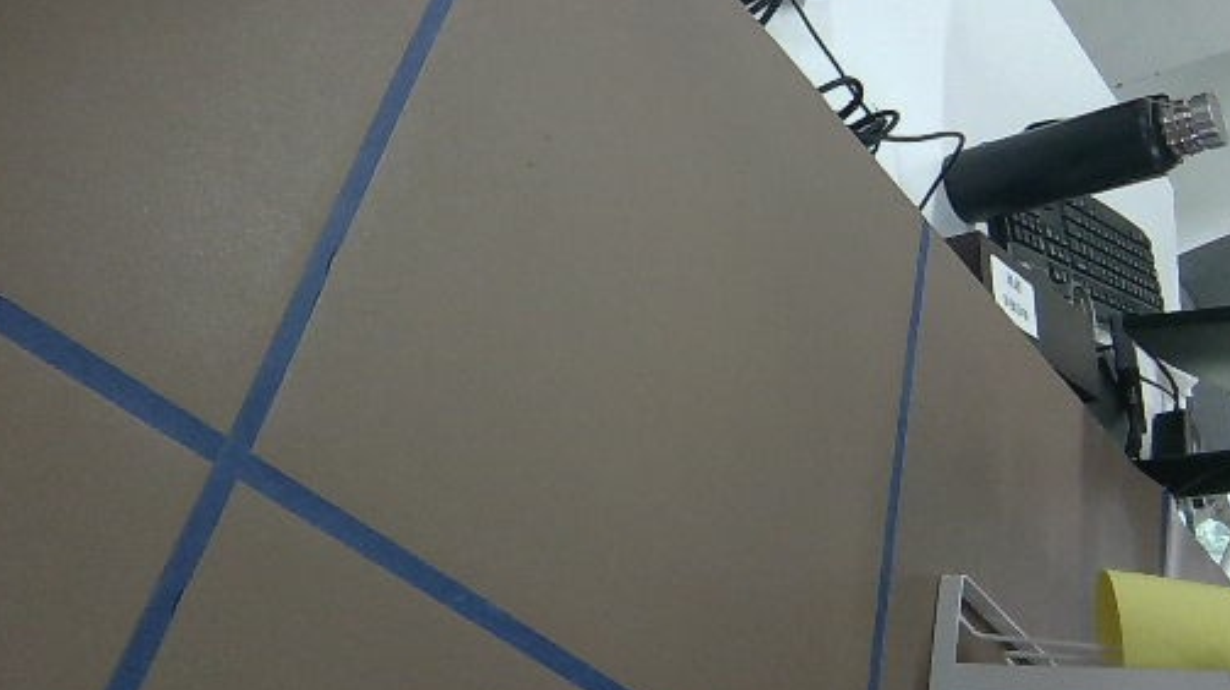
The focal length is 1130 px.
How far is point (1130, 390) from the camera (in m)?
1.13
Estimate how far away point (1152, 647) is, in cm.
58.4
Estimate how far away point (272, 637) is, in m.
0.37
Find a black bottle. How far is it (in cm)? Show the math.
Pixel: (1106, 150)
Endpoints: (1075, 118), (1094, 191)
Size in the image = sqrt((1094 - 1075)^2 + (191 - 118)^2) = 75 px
Actual size: about 6.6 cm
Distance = focal length * actual size / size in the image = 1130 * 6.6 / 75 = 99.4 cm
